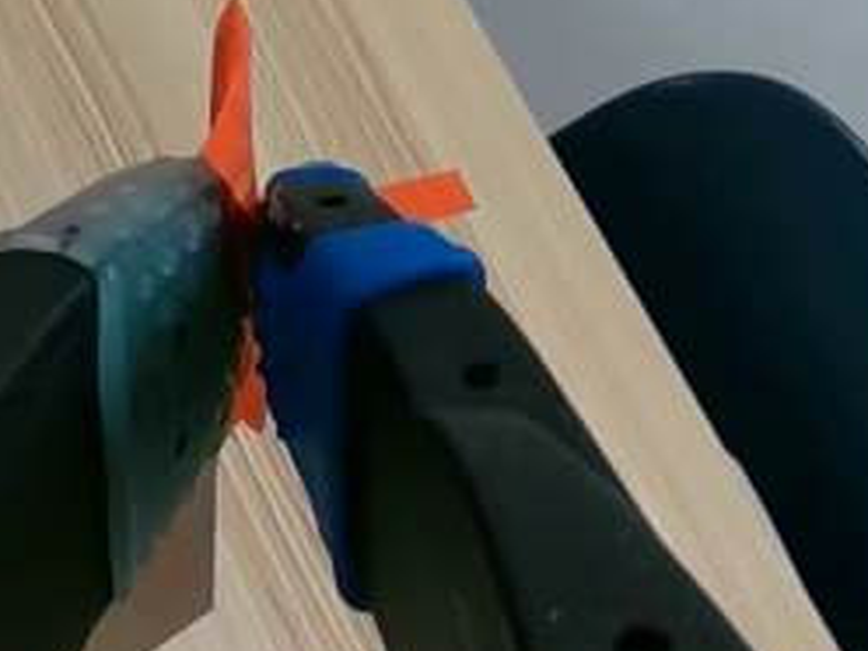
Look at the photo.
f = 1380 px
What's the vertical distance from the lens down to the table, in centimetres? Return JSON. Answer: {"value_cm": 39.0}
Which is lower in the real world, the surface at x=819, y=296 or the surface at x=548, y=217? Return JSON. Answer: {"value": "surface at x=548, y=217"}
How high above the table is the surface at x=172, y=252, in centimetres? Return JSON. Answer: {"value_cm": 29.8}
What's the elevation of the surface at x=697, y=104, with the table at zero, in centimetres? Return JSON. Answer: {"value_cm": 3.9}
